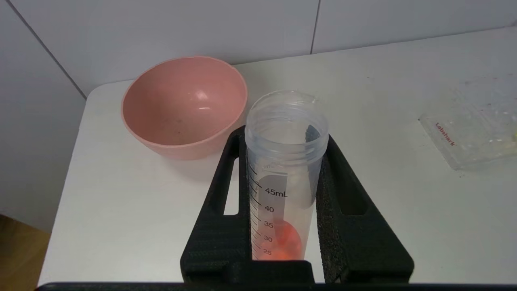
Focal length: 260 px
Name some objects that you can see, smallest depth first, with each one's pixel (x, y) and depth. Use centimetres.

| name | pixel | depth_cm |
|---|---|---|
| clear plastic bag | [476, 122] | 36.3 |
| pink bowl | [188, 108] | 38.3 |

